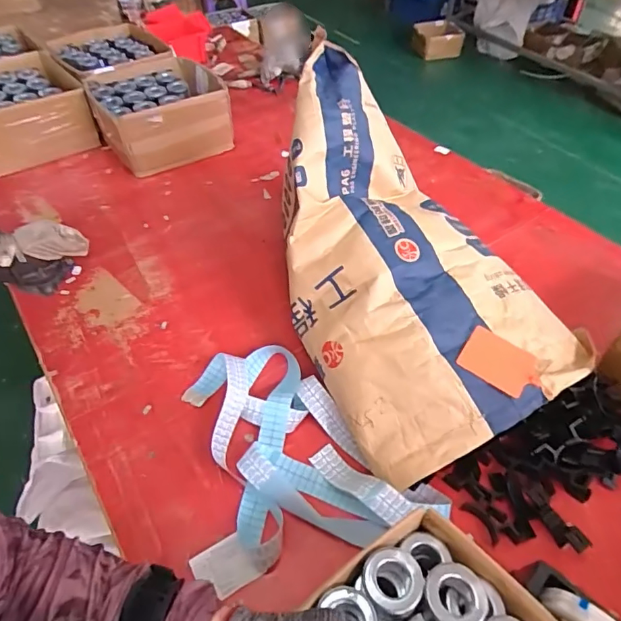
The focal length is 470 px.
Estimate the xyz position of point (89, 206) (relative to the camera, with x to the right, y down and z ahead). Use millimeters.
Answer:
(-573, -268, 1228)

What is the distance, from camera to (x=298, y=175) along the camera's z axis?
810 millimetres

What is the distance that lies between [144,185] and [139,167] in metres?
0.056

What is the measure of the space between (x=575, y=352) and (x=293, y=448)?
50.0 cm

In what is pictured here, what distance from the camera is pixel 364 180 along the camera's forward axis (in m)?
0.889

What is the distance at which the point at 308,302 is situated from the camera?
2.730ft

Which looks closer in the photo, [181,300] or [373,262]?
[373,262]

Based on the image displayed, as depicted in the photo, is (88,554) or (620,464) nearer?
(88,554)

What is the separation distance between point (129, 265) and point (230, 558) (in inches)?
27.00

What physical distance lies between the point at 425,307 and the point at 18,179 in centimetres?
118.6

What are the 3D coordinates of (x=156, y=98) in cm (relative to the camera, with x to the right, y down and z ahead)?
(-42.9, -59.3, 132.4)

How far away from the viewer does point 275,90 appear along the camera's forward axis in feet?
5.923

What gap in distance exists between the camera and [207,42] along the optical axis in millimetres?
1850

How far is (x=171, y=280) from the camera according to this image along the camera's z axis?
3.451ft

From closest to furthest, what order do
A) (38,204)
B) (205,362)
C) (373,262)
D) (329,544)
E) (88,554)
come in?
1. (88,554)
2. (329,544)
3. (373,262)
4. (205,362)
5. (38,204)

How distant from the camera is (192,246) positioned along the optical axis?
1115 mm

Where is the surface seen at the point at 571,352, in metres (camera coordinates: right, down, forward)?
(0.430, 0.068, 0.782)

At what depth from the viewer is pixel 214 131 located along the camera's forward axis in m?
1.347

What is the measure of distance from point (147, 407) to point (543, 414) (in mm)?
671

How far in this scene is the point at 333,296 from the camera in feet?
2.696

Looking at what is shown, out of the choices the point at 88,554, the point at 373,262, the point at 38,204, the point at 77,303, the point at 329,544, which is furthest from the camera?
the point at 38,204

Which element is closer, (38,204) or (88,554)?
(88,554)

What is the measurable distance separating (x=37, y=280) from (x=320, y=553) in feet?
2.608
